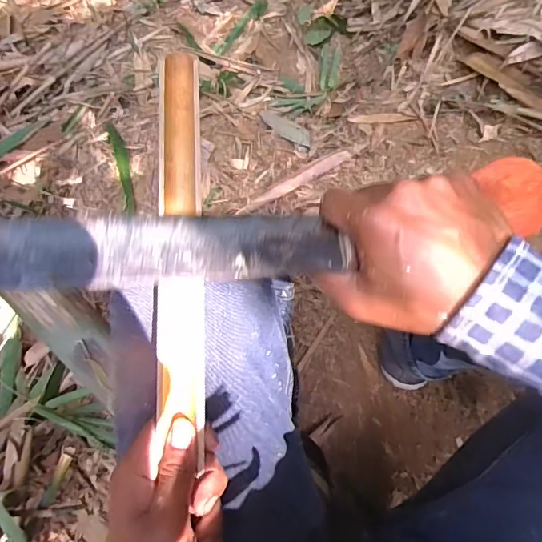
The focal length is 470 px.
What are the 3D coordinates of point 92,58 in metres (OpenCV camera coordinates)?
(-0.621, -0.737, 1.556)

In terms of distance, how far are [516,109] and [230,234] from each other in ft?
2.389

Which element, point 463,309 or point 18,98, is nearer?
point 463,309

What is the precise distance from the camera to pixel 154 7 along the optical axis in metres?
1.731

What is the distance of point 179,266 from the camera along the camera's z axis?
0.279 meters

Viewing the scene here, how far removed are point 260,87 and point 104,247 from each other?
1165 mm

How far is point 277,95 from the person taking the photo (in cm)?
130.3

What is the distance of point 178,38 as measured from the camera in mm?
1557

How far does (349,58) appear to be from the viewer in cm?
123.8

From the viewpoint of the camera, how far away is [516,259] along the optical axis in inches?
10.39

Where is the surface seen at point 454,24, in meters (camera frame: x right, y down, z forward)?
(0.370, -0.503, 0.972)

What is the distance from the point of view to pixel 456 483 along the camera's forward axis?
1.388 ft

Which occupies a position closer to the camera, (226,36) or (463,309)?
(463,309)

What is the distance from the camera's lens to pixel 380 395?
73.6 centimetres

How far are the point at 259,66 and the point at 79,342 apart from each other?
105.4cm

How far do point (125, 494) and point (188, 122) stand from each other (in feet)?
0.774

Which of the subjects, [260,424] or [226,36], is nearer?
[260,424]

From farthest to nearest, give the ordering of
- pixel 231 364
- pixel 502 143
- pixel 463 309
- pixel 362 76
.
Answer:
pixel 362 76 → pixel 502 143 → pixel 231 364 → pixel 463 309

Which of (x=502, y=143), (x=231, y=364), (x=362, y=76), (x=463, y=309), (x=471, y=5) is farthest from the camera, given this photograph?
(x=362, y=76)

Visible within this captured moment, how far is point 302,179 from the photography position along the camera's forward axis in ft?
3.246

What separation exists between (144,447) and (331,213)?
18.7 cm

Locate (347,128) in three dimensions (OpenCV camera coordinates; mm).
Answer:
(165, -313, 1039)

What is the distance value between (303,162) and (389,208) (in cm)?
78.8
